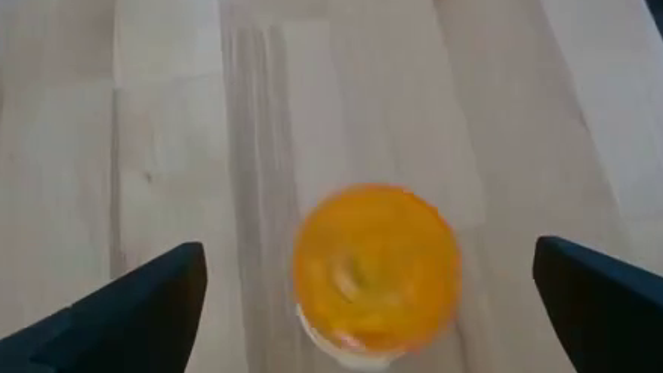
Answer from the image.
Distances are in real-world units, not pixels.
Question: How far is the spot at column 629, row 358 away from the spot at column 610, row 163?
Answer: 121 millimetres

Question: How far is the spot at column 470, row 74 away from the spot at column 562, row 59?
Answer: 38 millimetres

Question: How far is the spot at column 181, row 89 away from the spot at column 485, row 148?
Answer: 122 millimetres

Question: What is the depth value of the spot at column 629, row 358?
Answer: 81 millimetres

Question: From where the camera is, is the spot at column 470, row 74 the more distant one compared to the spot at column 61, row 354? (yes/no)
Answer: yes

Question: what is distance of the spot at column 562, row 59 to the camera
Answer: 197 millimetres

